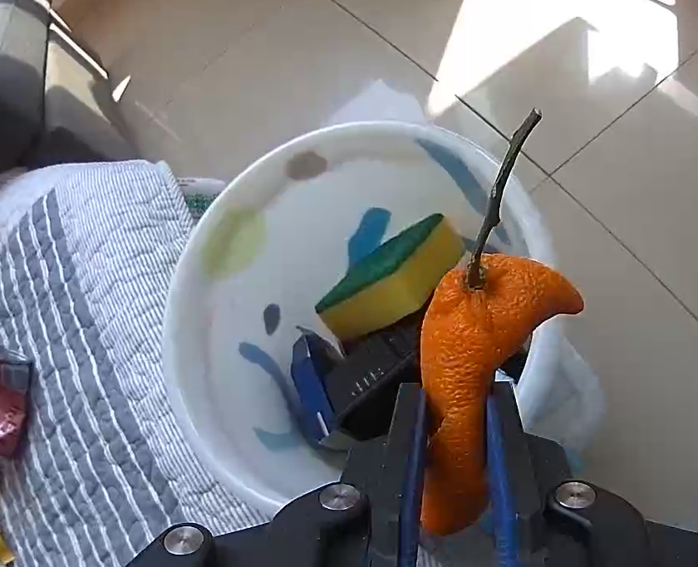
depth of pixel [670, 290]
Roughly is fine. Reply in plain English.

The distance from the camera to pixel [670, 290] is 43 centimetres.

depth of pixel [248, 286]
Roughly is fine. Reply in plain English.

The distance from the camera to pixel [248, 286] is 29 centimetres.

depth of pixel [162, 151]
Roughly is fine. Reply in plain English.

The distance from the camera to pixel [162, 151] is 81 centimetres.

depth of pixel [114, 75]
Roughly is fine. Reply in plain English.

The distance from the camera to pixel [114, 75] is 100 centimetres.

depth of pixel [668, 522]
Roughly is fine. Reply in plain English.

The distance from the camera to pixel [668, 522] is 37 centimetres.

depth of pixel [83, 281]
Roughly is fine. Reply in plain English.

The distance from the camera to pixel [83, 281] is 35 centimetres.

